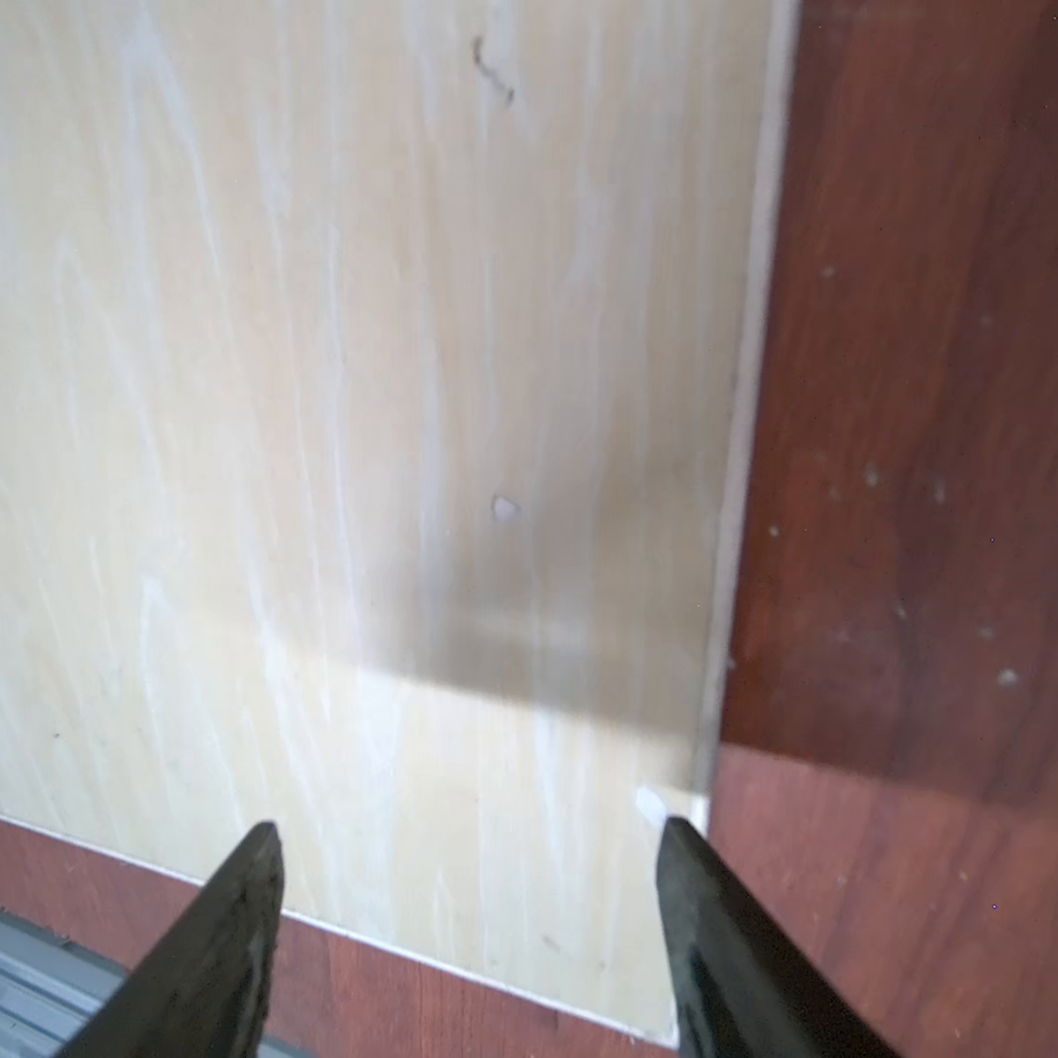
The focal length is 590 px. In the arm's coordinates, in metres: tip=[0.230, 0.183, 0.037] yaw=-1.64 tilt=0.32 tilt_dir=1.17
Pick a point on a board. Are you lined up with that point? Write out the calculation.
Board: pixel (212, 346)
Spot straight below the gripper: (520, 740)
Gap right in the picture ≈ -0.061 m
Gap up in the picture ≈ 0.069 m
Picture right, in the arm's axes = (cos(yaw), sin(yaw)) = (cos(-1.64), sin(-1.64)) = (-0.069, -0.998)
Picture up, in the arm's axes = (-sin(yaw), cos(yaw)) = (0.998, -0.069)
Move = gap right × picture right + gap up × picture up = -0.061 × (-0.069, -0.998) + 0.069 × (0.998, -0.069) = (0.073, 0.056) m
Target = tip + move = (0.230, 0.183) + (0.073, 0.056) = (0.303, 0.239) m
Distance to move = √(0.073² + 0.056²) = 0.092 m
Lined up (within 0.02 m)? 0.092 ≥ 0.02, so no
